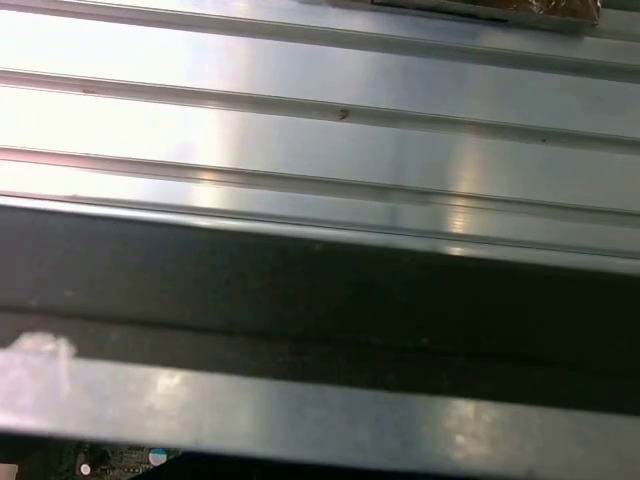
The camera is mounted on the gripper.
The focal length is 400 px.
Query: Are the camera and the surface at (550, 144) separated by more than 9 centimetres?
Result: Yes
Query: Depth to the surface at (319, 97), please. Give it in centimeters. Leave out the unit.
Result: 21.1
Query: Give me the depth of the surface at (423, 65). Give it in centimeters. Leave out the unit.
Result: 21.3
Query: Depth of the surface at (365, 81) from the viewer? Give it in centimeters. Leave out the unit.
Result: 21.2
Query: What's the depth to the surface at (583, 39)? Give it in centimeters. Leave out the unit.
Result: 21.6
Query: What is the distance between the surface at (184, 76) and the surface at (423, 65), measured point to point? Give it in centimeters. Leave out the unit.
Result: 12.7
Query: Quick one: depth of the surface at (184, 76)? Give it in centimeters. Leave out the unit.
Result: 20.5
